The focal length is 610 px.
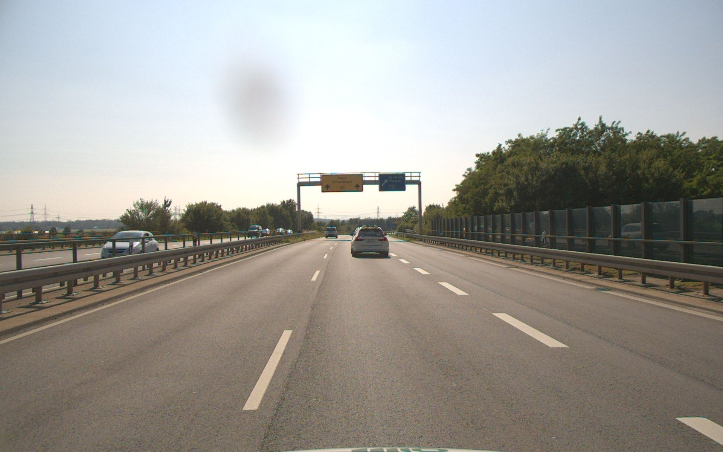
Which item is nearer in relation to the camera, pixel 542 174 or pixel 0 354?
pixel 0 354

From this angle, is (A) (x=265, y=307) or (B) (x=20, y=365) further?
(A) (x=265, y=307)

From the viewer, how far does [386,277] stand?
1886cm

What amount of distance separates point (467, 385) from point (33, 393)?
408 centimetres

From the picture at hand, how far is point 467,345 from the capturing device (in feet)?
26.5

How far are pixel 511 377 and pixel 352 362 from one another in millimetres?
1819

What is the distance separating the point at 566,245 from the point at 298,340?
692 inches

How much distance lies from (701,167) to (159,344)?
70078 mm

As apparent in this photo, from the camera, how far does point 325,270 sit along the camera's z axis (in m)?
21.7

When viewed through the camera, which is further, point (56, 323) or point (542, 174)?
point (542, 174)

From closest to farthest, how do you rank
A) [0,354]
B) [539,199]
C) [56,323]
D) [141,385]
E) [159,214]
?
[141,385], [0,354], [56,323], [539,199], [159,214]

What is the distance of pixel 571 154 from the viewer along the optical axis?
70.6 m

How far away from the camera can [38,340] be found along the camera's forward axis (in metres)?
8.10

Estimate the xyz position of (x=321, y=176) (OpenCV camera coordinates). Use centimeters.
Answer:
(-578, -546, 7604)

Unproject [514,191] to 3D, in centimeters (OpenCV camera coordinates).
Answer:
(1409, -281, 5818)

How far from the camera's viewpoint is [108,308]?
11444 mm

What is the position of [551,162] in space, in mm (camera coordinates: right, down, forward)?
(17688, -5517, 58551)

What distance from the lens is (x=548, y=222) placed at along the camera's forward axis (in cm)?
2548

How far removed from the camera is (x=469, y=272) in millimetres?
21158

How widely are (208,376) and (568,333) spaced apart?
5.20 metres

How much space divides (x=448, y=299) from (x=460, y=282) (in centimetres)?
418

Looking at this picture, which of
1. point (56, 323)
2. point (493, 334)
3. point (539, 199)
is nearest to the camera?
point (493, 334)

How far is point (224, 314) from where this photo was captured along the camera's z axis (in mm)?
10578
